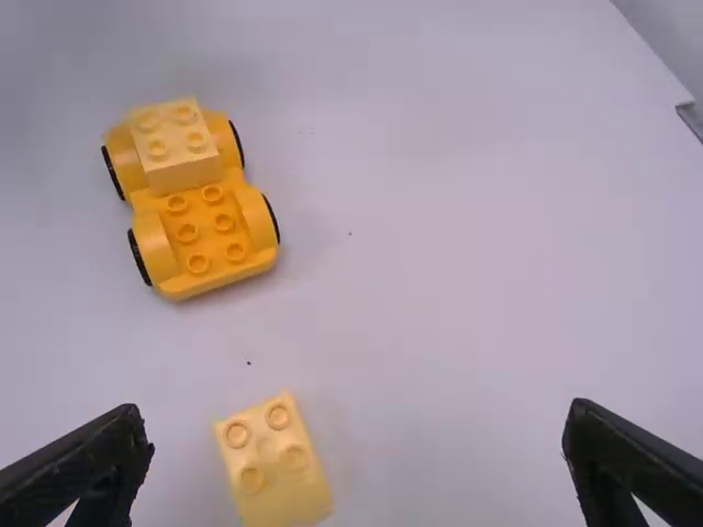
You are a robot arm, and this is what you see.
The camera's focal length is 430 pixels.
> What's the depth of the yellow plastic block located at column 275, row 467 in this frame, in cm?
15.3 cm
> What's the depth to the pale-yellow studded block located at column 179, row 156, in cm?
18.2 cm
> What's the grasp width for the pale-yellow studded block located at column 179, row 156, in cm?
3.1 cm
